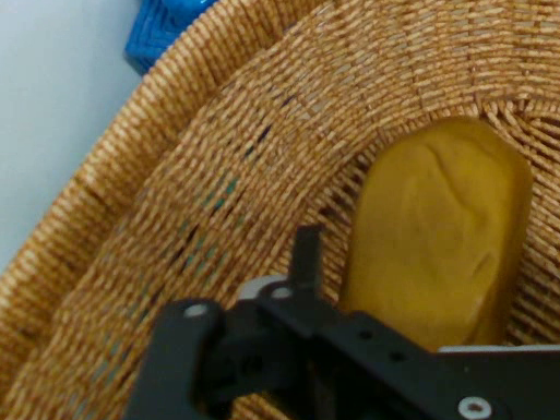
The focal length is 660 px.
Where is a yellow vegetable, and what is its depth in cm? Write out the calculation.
Location: (442, 230)
Opposite edges: (355, 212), (522, 250)
Apparent span = sqrt((522 - 355)^2 + (250 - 212)^2) = 171 px
Real span: about 5.1 cm
Distance from the camera = focal length * real span / apparent span = 660 * 5.1 / 171 = 19.7 cm
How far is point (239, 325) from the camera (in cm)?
13.5
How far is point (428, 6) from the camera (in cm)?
23.2
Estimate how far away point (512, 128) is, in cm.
25.0
